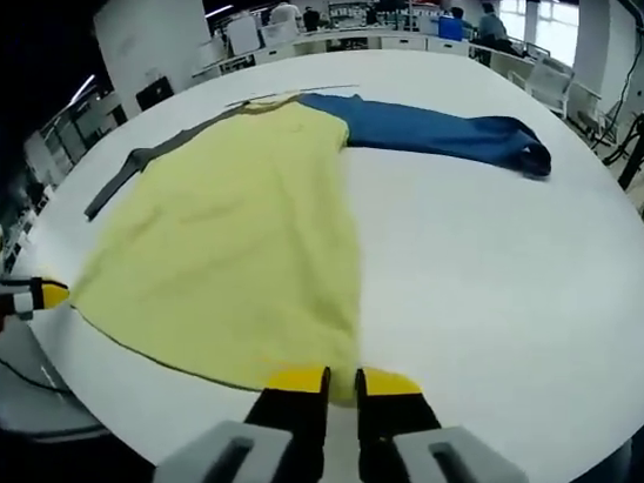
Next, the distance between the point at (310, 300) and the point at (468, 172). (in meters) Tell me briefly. Roughly 0.187 m.
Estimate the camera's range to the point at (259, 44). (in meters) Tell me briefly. About 1.713 m.
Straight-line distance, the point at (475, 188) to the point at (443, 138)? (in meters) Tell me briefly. Somewhere around 0.087 m.
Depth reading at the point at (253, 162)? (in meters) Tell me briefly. That's 0.258 m.
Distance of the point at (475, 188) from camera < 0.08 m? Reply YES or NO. NO.
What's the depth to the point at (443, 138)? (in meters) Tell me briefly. About 0.237 m.
